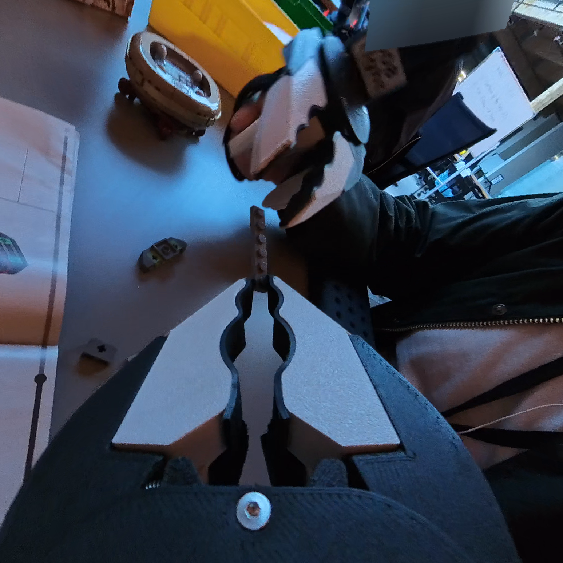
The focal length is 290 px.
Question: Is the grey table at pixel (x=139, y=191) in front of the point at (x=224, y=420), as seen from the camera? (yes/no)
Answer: No.

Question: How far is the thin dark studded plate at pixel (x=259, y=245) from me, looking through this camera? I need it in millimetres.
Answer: Roughly 155 mm.

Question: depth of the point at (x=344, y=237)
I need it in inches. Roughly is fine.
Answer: Roughly 14 in.

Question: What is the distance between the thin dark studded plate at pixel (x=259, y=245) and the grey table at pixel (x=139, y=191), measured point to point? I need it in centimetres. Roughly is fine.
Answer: Roughly 17 cm.

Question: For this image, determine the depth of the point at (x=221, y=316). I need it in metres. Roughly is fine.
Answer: Roughly 0.10 m.

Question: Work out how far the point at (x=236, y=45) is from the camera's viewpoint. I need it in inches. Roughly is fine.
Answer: Roughly 18 in.

